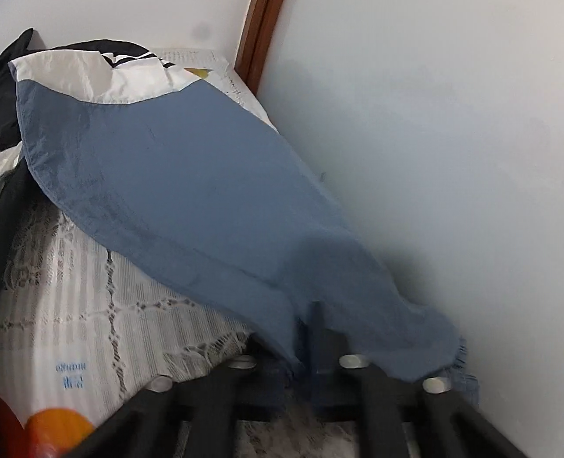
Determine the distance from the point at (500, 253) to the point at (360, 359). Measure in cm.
19.1 cm.

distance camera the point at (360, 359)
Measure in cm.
7.8 cm.

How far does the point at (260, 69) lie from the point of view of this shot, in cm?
47.9 cm.

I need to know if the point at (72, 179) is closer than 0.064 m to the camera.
No.

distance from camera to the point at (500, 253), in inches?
6.9 in.

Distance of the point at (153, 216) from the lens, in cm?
14.1 cm.

